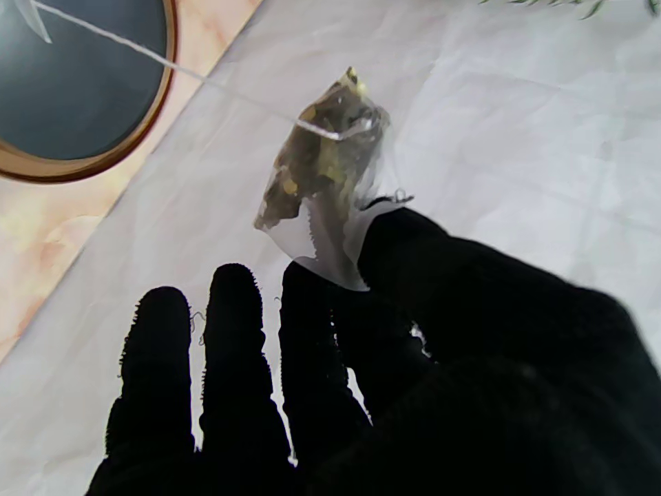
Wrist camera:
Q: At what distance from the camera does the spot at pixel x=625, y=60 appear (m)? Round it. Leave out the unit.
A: 0.42
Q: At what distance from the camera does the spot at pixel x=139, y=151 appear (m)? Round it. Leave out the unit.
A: 0.39
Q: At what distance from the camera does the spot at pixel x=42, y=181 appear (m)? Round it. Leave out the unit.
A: 0.13
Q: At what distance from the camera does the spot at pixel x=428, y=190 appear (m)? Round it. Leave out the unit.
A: 0.37
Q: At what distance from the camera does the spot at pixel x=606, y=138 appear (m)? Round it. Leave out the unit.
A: 0.38
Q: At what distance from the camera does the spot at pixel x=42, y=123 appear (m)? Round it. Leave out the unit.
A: 0.11
